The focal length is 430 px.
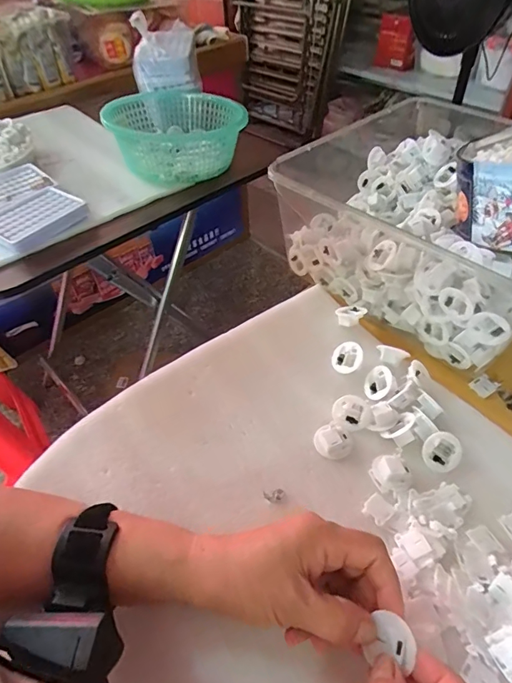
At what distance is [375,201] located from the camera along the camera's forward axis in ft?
1.76

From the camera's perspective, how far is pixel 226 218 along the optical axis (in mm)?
1627

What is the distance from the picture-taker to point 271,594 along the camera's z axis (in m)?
0.25

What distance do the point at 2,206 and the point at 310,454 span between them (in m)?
0.62

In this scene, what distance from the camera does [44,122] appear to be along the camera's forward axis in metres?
0.96

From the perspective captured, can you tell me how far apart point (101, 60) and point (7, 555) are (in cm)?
129.5

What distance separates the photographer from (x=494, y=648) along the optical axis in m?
0.27

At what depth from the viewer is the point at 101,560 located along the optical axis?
277mm

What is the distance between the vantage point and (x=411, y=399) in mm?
390

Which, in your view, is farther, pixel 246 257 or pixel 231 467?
pixel 246 257

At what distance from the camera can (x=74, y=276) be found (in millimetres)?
1379

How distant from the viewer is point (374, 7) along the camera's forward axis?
2048mm

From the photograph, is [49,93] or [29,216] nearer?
[29,216]

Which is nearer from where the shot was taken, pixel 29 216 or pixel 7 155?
pixel 29 216

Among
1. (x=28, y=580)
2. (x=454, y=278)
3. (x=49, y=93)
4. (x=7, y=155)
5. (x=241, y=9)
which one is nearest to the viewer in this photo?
(x=28, y=580)

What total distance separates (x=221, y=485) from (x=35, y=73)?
1.21 m

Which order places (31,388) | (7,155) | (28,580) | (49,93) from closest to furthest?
(28,580)
(7,155)
(49,93)
(31,388)

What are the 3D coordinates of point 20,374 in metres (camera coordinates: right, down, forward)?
(-0.727, 0.103, 1.329)

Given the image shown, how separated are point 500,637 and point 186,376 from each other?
30.4 cm

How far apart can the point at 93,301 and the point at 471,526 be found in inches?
55.00

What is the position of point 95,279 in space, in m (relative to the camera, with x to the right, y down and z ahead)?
(-0.532, -0.206, 1.425)

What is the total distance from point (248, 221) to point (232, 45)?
29.22 inches

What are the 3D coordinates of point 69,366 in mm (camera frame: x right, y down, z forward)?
(-609, 83, 1408)
